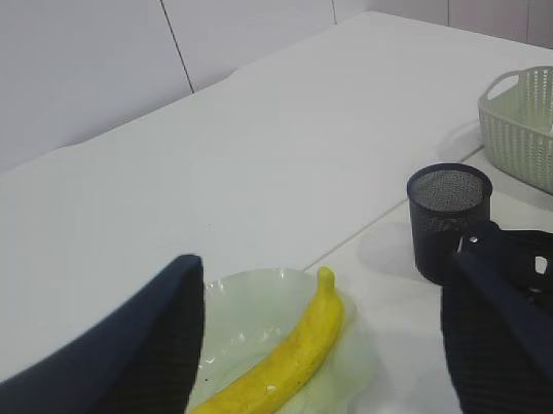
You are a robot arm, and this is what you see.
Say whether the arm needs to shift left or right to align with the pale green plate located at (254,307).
left

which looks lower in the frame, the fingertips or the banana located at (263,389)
the banana located at (263,389)

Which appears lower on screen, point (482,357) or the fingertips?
point (482,357)

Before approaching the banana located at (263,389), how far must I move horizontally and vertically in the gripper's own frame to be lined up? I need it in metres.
left by 0.047 metres, then down by 0.273 metres

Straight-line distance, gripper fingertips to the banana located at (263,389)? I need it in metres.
about 0.364 metres

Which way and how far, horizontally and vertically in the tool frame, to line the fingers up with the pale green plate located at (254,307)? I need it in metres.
left by 0.065 metres, then down by 0.258 metres

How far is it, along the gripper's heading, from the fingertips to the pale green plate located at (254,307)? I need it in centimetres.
about 32.7 centimetres

